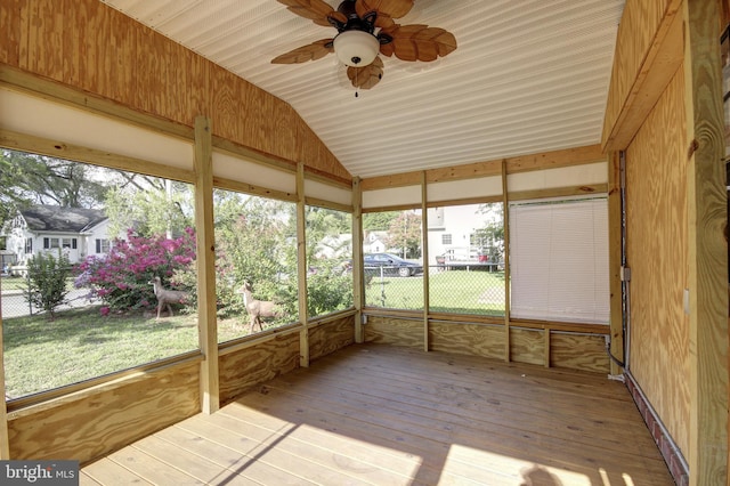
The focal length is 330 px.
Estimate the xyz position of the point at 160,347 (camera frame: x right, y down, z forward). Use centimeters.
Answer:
(-165, 84, 268)

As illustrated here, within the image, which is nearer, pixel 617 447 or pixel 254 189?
pixel 617 447

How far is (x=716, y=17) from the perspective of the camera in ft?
4.23

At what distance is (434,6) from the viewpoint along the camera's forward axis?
2293 mm

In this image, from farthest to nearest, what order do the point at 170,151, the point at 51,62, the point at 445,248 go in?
the point at 445,248
the point at 170,151
the point at 51,62

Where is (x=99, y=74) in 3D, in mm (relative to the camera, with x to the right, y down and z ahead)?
(-1802, -1143, 2264)

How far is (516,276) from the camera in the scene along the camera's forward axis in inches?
164

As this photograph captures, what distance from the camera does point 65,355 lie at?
2.15 meters

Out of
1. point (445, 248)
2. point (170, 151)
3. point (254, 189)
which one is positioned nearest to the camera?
point (170, 151)

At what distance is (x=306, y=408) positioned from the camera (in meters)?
2.95

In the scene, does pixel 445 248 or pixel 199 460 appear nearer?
pixel 199 460

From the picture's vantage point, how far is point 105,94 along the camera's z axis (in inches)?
90.4

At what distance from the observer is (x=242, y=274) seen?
354 centimetres

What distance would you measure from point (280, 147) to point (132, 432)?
2.88 m

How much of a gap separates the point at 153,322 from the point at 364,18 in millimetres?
2659

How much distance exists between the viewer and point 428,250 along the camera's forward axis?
472cm

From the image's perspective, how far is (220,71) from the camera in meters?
3.07

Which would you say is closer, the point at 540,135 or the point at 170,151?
the point at 170,151

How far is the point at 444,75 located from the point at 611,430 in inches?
127

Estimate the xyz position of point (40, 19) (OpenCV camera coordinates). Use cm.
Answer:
(-195, -134, 200)

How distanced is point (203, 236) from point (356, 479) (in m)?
2.19

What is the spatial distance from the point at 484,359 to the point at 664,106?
3.11 meters

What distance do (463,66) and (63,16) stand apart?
2.91 meters
